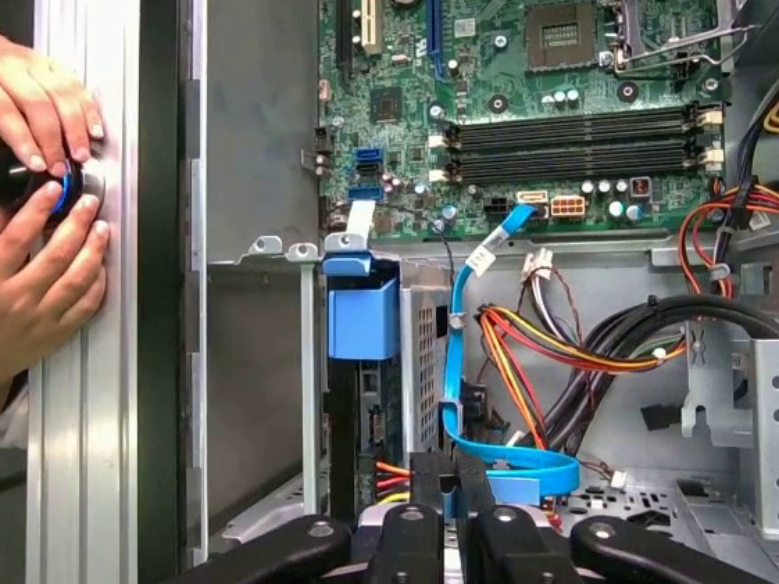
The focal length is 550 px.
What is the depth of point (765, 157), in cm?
30.3
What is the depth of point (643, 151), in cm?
30.8
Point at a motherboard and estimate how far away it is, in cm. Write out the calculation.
Pixel: (507, 64)
Edges: (320, 82), (725, 82)
Span in the image = 725 - 320 = 405 px
Real span ≈ 24.3 cm
Distance from the camera = focal length · real span / span in the image = 550 · 24.3 / 405 = 33.0 cm
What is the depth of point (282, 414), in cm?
31.4
